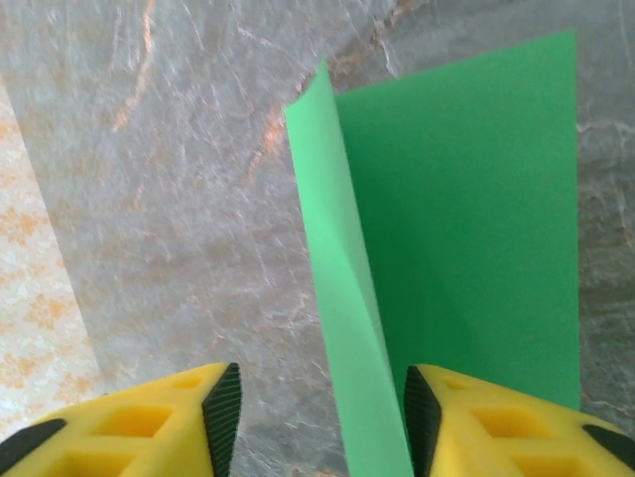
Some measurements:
Estimate the depth separation of the spot at (106,189) relative to the spot at (485,351). Answer in meters. Answer in a sentence. -> The gap is 0.213 meters.
Estimate the depth separation of the spot at (200,257) relative to the spot at (466,19). Answer in meters. Answer in a sentence. -> The gap is 0.143 meters.
Estimate the depth separation of the spot at (57,131) relative to the spot at (488,240). Answer in meters. Answer in a sentence. -> The gap is 0.285 meters.
